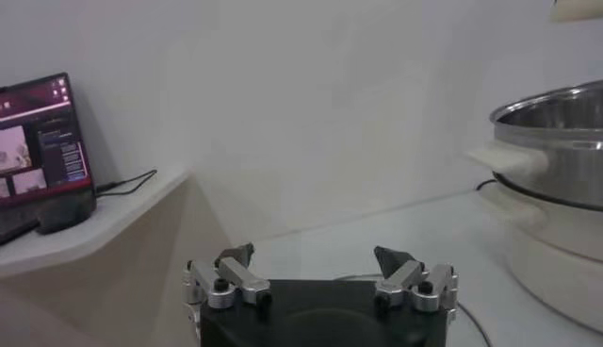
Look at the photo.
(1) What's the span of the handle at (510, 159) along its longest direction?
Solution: ~8.2cm.
